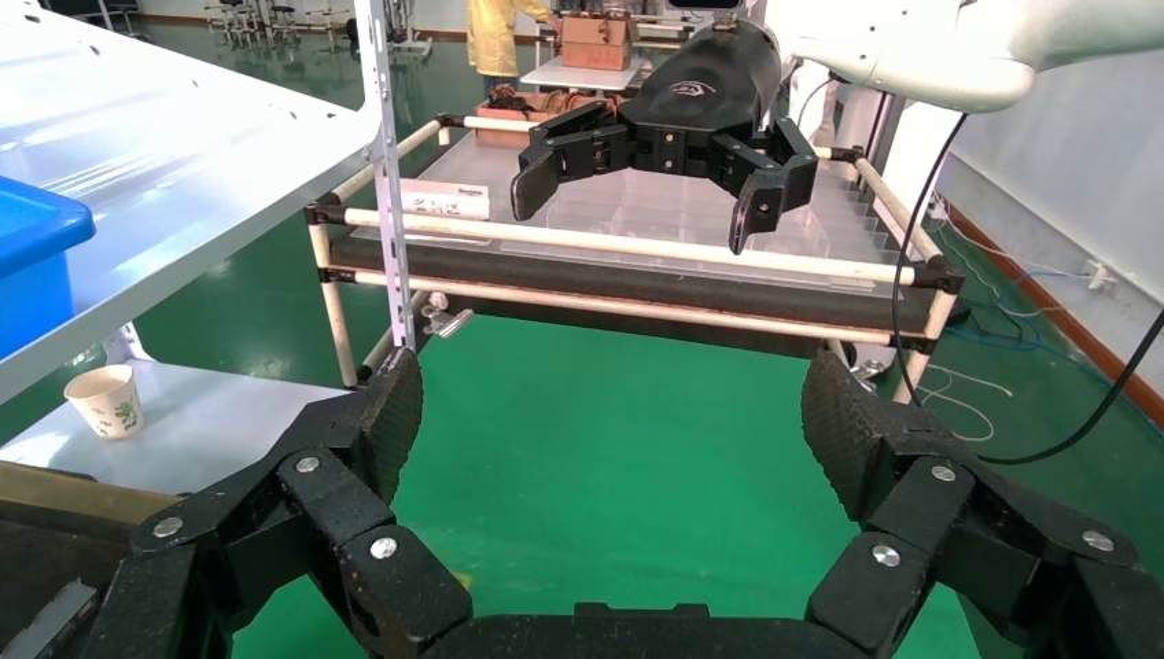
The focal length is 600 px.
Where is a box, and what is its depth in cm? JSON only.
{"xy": [600, 40], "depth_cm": 337.9}
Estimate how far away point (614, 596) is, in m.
0.507
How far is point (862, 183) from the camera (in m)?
1.342
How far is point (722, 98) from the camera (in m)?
0.327
